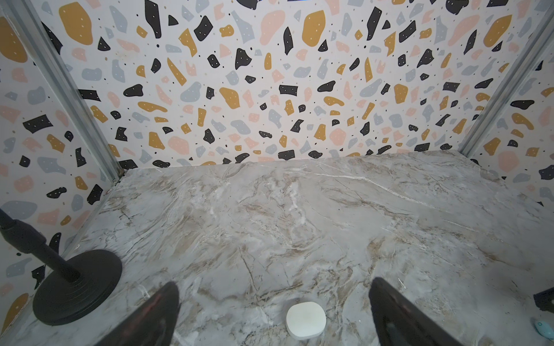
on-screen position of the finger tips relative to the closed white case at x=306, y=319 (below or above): above
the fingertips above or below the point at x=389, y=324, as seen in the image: above
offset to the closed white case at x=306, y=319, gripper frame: 48 mm to the right, 210 mm down, 103 mm forward
